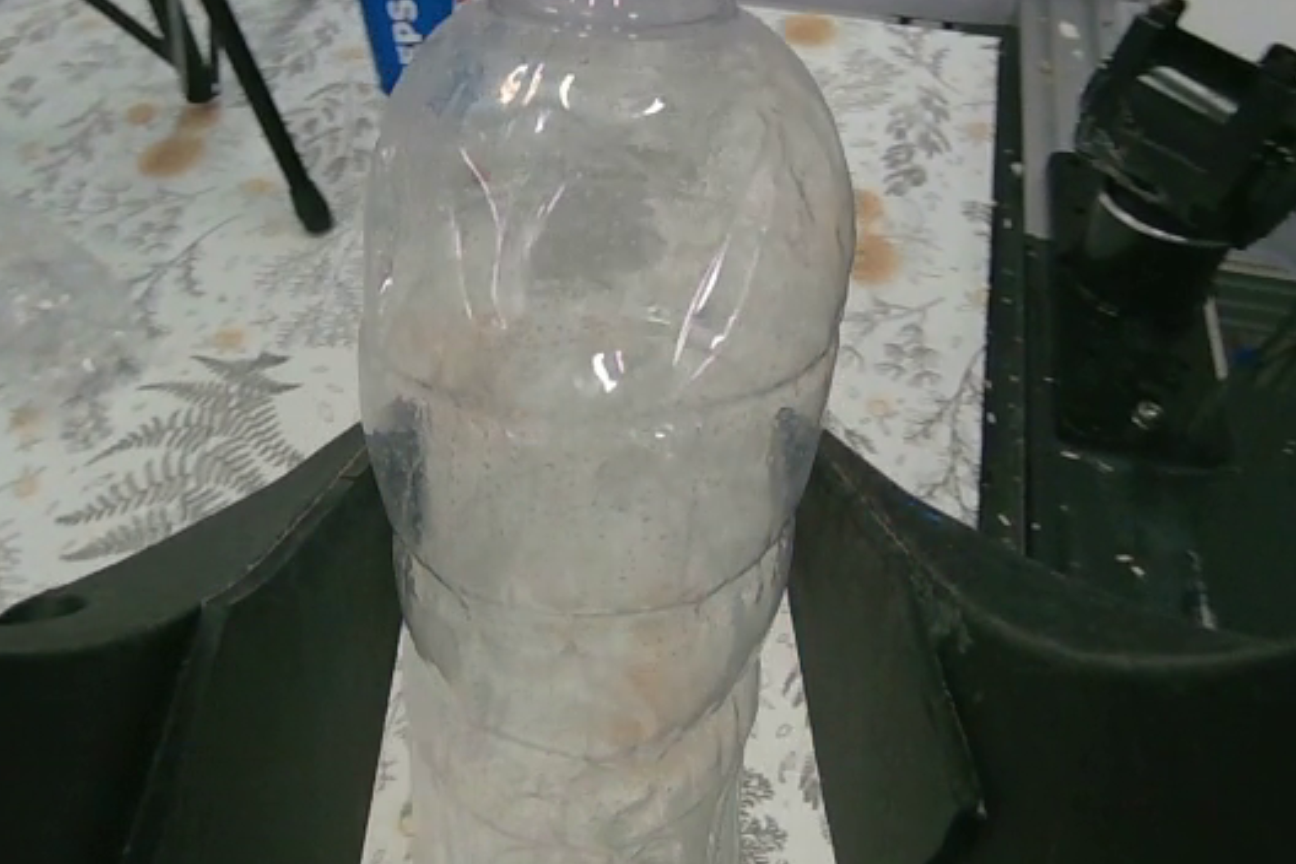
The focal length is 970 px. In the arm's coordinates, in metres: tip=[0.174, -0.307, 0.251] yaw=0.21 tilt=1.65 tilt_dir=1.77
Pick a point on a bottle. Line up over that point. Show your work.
Bottle: at (605, 335)
Where the gripper would land: (600, 434)
Offset right in the picture ≈ 0.003 m
Offset up in the picture ≈ -0.025 m (measured in the arm's xy plane; from this camera angle, the point appears above the landing spot)
Picture right, in the arm's axes = (cos(yaw), sin(yaw)) = (cos(0.21), sin(0.21)) = (0.978, 0.208)
Picture up, in the arm's axes = (-sin(yaw), cos(yaw)) = (-0.208, 0.978)
Move = offset right × picture right + offset up × picture up = 0.003 × (0.978, 0.208) + (-0.025) × (-0.208, 0.978) = (0.008, -0.024) m
Goal = tip + move = (0.174, -0.307) + (0.008, -0.024) = (0.182, -0.331) m
Length of the move = √(0.008² + (-0.024)²) = 0.025 m
Lined up already (within 0.02 m)? 0.025 ≥ 0.02, so no
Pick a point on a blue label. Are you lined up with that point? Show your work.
Blue label: at (408, 1)
Where the gripper would land: (600, 434)
Offset right in the picture ≈ -0.096 m
Offset up in the picture ≈ 0.327 m
Picture right, in the arm's axes = (cos(yaw), sin(yaw)) = (cos(0.21), sin(0.21)) = (0.978, 0.208)
Picture up, in the arm's axes = (-sin(yaw), cos(yaw)) = (-0.208, 0.978)
Move = offset right × picture right + offset up × picture up = -0.096 × (0.978, 0.208) + 0.327 × (-0.208, 0.978) = (-0.162, 0.300) m
Goal = tip + move = (0.174, -0.307) + (-0.162, 0.300) = (0.012, -0.007) m
Length of the move = √((-0.162)² + 0.300²) = 0.341 m
Lined up (within 0.02 m)? 0.341 ≥ 0.02, so no
